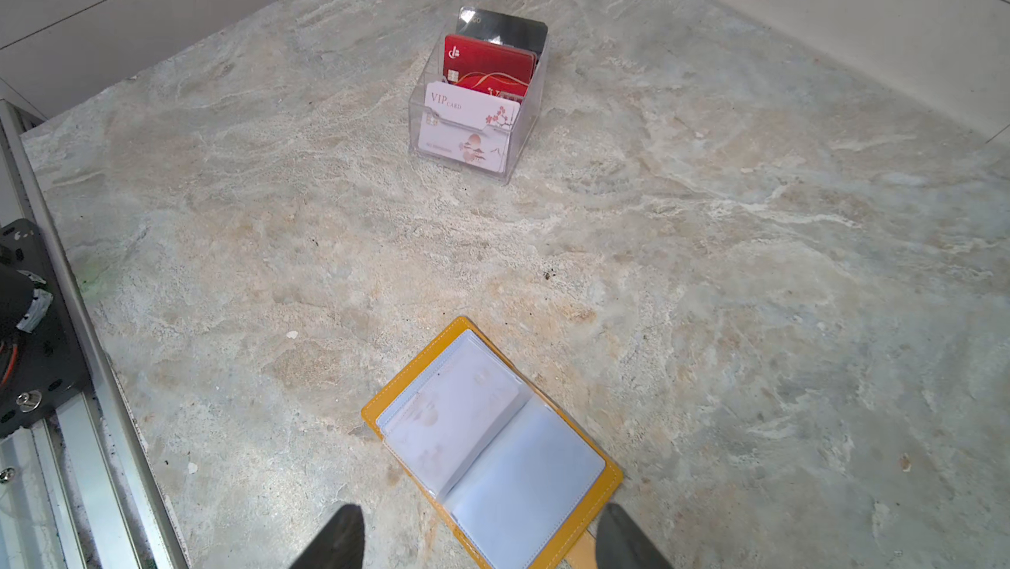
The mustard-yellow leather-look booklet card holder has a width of 10.4 cm.
